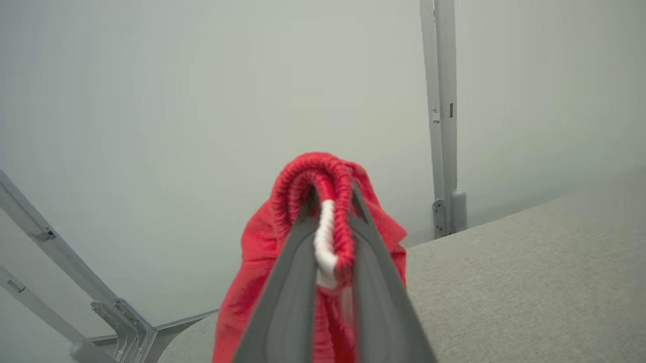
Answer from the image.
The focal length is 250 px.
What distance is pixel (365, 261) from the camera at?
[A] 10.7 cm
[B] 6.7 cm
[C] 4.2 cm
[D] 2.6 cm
B
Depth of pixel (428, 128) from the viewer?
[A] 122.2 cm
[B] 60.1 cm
B
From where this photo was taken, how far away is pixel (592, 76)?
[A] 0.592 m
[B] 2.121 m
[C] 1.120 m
A
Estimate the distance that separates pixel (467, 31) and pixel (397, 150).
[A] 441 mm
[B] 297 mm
B
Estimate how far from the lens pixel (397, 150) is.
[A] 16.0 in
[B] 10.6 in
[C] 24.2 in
C
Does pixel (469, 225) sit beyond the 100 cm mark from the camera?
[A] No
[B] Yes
A
